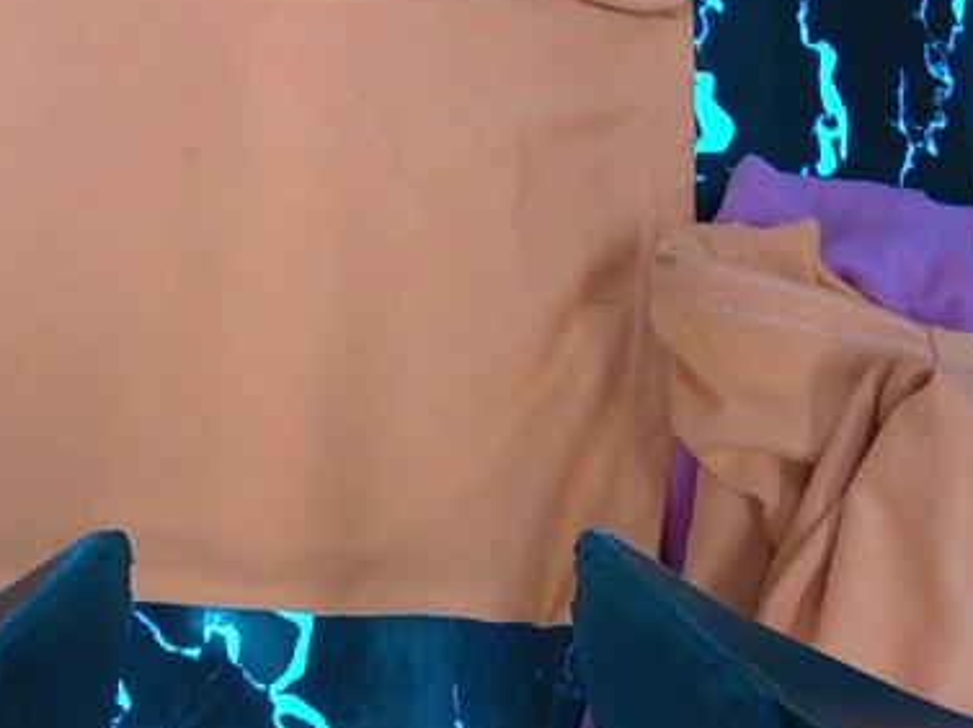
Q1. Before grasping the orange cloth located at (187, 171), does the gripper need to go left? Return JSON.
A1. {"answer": true}

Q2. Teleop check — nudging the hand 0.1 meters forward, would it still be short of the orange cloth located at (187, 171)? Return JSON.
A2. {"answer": true}

